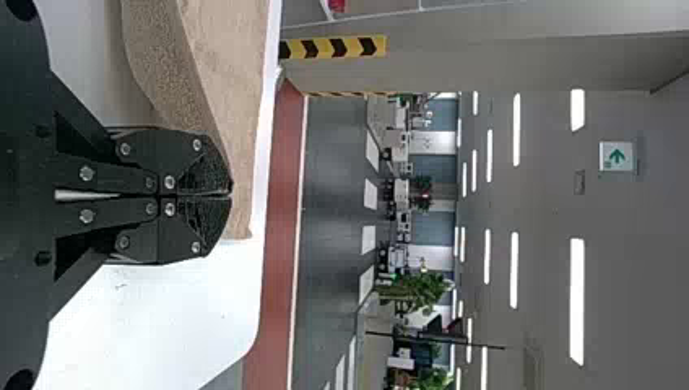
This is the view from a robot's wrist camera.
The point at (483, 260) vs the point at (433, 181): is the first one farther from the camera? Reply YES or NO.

NO

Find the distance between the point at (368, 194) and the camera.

Roughly 7.26 meters

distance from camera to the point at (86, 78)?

Roughly 0.26 meters

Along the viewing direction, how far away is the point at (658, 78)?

Roughly 2.36 meters

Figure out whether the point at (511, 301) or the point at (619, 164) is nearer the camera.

The point at (619, 164)

